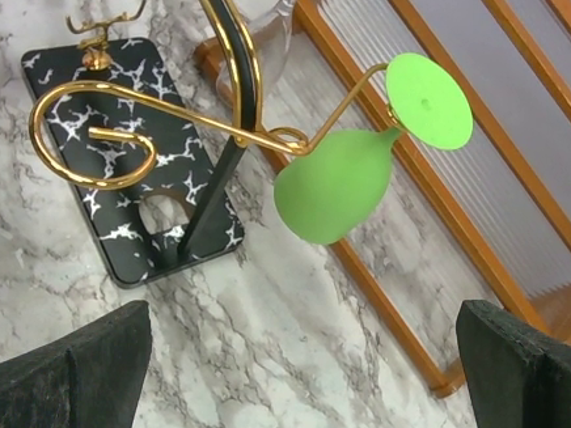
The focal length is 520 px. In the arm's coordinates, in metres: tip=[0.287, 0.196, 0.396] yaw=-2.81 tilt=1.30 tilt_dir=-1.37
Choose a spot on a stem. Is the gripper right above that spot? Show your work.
Stem: pixel (287, 4)
Spot straight below the gripper: (134, 411)
Gap right in the image ≈ 0.056 m
Gap up in the image ≈ 0.312 m
Image right, in the arm's axes = (cos(yaw), sin(yaw)) = (cos(-2.81), sin(-2.81)) = (-0.946, -0.326)
Image up, in the arm's axes = (-sin(yaw), cos(yaw)) = (0.326, -0.946)
Move = gap right · image right + gap up · image up = 0.056 · (-0.946, -0.326) + 0.312 · (0.326, -0.946) = (0.049, -0.313) m
Goal = tip + move = (0.287, 0.196) + (0.049, -0.313) = (0.336, -0.117) m
Length of the move = √(0.049² + (-0.313)²) = 0.317 m
Lined up (within 0.02 m)? 0.317 ≥ 0.02, so no
